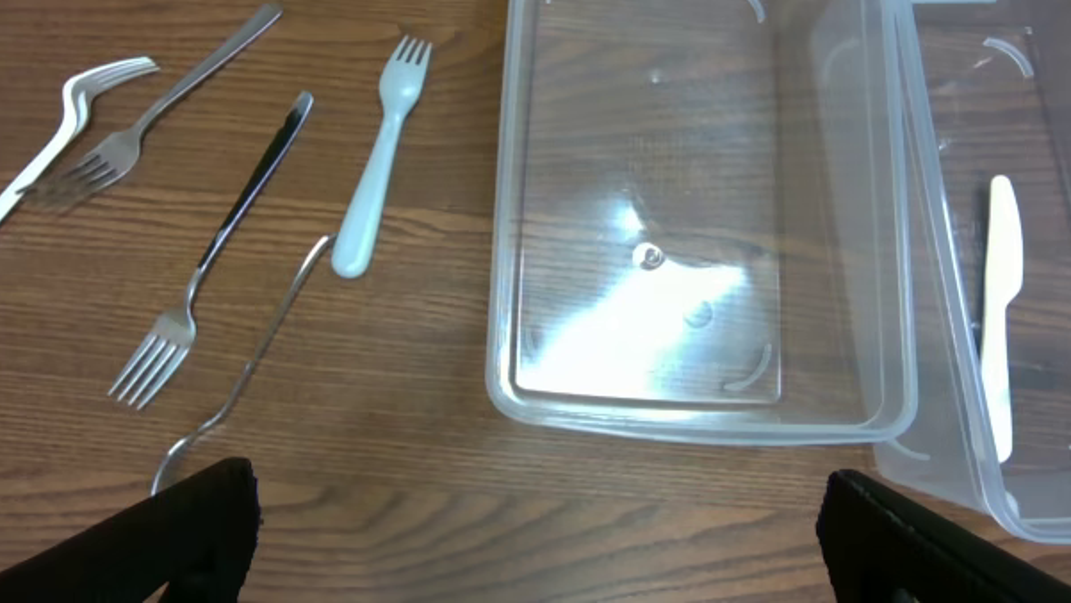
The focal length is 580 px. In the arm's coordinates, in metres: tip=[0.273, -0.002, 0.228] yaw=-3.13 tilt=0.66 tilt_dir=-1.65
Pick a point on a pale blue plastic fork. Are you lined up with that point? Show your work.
Pale blue plastic fork: pixel (375, 157)
Where the gripper would land if lowered vertically: (510, 427)
Offset right in the picture: about -0.085 m
Offset up in the picture: about 0.158 m
Picture right, in the arm's axes = (cos(yaw), sin(yaw)) = (cos(-3.13), sin(-3.13)) = (-1.000, -0.012)
Picture up, in the arm's axes = (-sin(yaw), cos(yaw)) = (0.012, -1.000)
Move = offset right * picture right + offset up * picture up = -0.085 * (-1.000, -0.012) + 0.158 * (0.012, -1.000) = (0.087, -0.157) m
Target = tip + move = (0.273, -0.002) + (0.087, -0.157) = (0.360, -0.159) m
Length of the move = sqrt(0.087^2 + (-0.157)^2) = 0.179 m
Lined up (within 0.02 m)? 0.179 >= 0.02, so no
